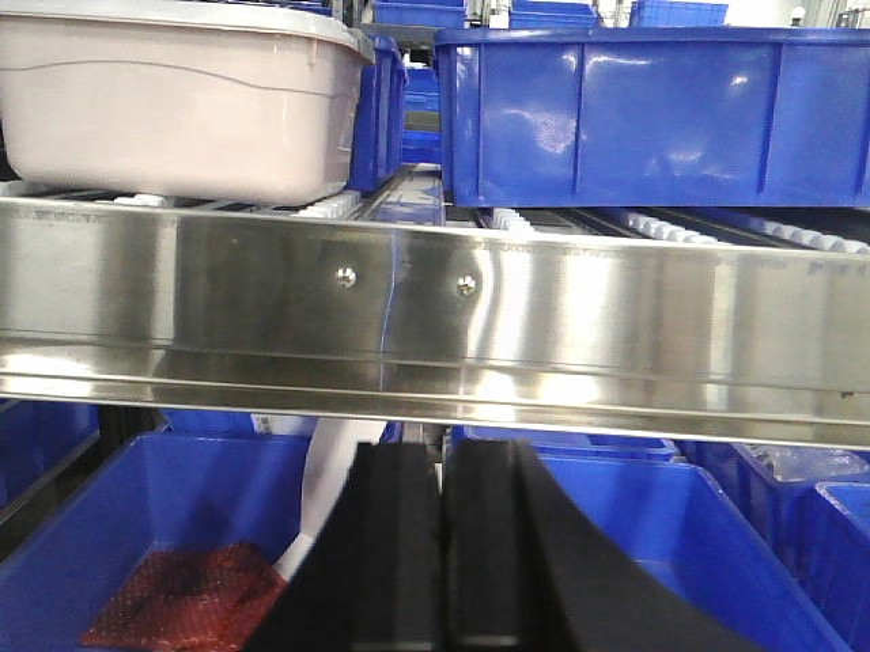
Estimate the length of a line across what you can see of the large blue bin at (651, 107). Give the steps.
Actual size ≈ 16.7 cm
Opposite edges: (651, 29), (651, 205)
Apparent size = 205 - 29 = 176 px
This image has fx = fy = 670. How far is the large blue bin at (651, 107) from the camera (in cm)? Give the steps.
Depth = focal length * actual size / apparent size = 670 * 16.7 / 176 = 63.6 cm
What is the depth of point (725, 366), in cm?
33.2
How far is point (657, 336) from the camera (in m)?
0.327
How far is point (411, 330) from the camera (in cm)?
33.1
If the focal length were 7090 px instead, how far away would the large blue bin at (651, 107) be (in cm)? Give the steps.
Depth = focal length * actual size / apparent size = 7090 * 16.7 / 176 = 672.7 cm
